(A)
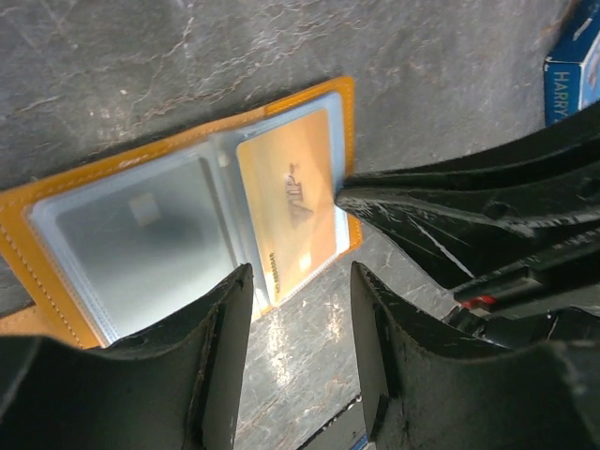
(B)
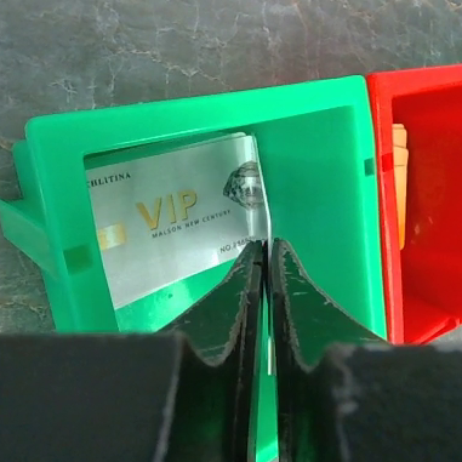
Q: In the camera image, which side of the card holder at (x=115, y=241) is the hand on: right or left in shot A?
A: right
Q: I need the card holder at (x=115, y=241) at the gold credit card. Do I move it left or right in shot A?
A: right
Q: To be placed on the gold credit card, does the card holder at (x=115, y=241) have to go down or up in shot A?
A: up
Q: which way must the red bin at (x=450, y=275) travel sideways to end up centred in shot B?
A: left
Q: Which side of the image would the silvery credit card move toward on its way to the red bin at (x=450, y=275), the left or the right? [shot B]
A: right
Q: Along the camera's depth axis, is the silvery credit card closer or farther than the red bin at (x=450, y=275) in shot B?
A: closer
